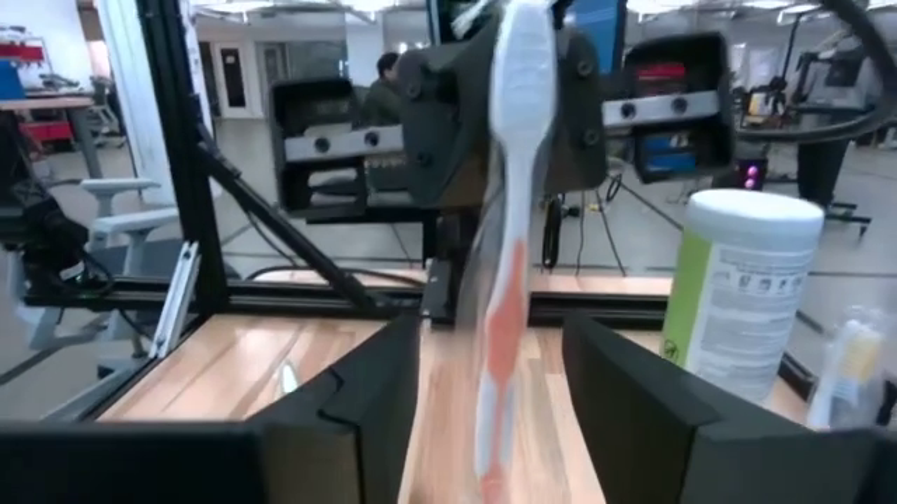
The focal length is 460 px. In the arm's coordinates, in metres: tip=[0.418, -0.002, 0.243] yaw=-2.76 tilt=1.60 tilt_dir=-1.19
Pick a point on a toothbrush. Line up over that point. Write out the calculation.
Toothbrush: pixel (524, 60)
Where the gripper would land: below the picture
Offset right in the picture ~ 0.007 m
Offset up in the picture ~ 0.014 m
Picture right, in the arm's axes = (cos(yaw), sin(yaw)) = (cos(-2.76), sin(-2.76)) = (-0.928, -0.372)
Picture up, in the arm's axes = (-sin(yaw), cos(yaw)) = (0.372, -0.928)
Move = offset right * picture right + offset up * picture up = 0.007 * (-0.928, -0.372) + 0.014 * (0.372, -0.928) = (-0.001, -0.016) m
Target = tip + move = (0.418, -0.002) + (-0.001, -0.016) = (0.417, -0.018) m
Length of the move = sqrt((-0.001)**2 + (-0.016)**2) = 0.016 m
Lined up before moving (within 0.02 m)? 0.016 < 0.02, so yes
